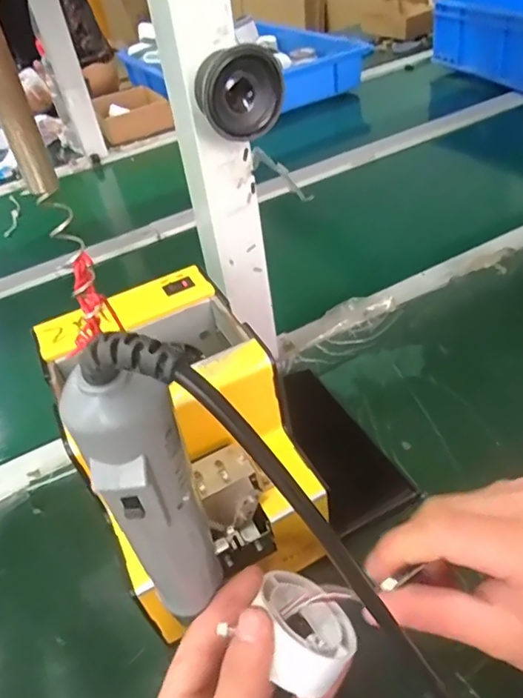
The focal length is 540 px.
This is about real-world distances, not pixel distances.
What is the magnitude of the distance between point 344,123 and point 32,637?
1.090 meters

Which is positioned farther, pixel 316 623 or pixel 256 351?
pixel 256 351

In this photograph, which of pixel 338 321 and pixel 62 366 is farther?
pixel 338 321

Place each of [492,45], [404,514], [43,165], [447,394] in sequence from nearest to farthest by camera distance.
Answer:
[43,165] → [404,514] → [447,394] → [492,45]

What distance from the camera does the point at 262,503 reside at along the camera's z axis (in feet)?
1.065

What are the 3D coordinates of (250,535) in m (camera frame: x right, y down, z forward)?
(-0.007, 0.111, 0.323)

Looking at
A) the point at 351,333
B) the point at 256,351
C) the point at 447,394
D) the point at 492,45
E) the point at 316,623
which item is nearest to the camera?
the point at 316,623

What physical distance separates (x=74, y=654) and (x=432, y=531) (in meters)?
0.252

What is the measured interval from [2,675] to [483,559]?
31.2 centimetres

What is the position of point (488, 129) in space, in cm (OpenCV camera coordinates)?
(43.8, -42.4, 105.1)

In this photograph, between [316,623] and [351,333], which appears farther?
[351,333]

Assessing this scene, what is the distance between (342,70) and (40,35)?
1.819 feet

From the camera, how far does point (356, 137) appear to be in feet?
3.796

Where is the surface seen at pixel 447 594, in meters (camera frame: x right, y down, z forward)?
(0.082, 0.109, 0.241)

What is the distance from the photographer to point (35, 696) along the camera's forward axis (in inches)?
13.15

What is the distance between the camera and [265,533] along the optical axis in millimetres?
325

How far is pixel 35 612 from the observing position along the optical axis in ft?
1.221

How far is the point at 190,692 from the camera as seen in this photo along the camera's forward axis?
24.9cm

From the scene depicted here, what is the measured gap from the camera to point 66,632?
35.7 cm

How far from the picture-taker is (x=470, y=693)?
0.988 feet

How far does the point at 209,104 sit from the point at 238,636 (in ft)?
0.960

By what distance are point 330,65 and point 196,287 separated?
2.858ft

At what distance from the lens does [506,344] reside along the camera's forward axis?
489 millimetres
